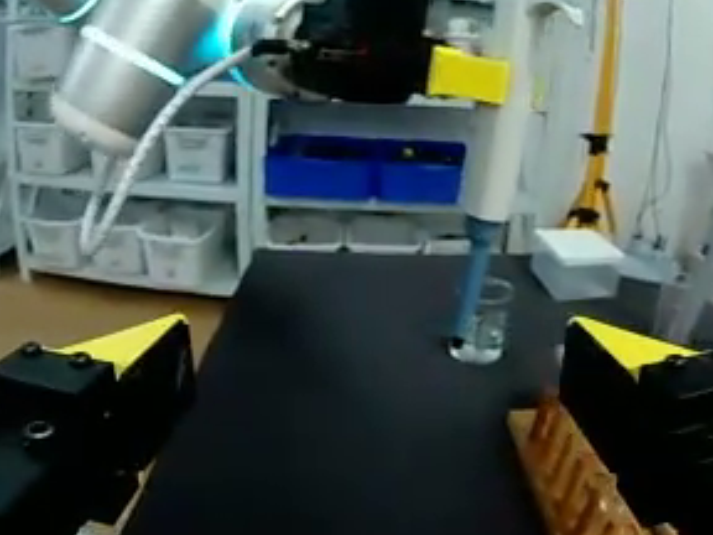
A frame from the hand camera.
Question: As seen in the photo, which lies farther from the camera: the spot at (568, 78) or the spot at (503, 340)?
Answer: The spot at (568, 78)

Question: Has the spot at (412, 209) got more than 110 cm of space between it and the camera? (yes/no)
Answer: Yes

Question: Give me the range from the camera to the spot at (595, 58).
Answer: Roughly 225 cm

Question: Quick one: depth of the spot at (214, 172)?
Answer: Roughly 206 cm

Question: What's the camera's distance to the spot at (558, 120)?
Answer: Roughly 237 cm

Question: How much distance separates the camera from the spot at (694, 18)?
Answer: Roughly 215 cm

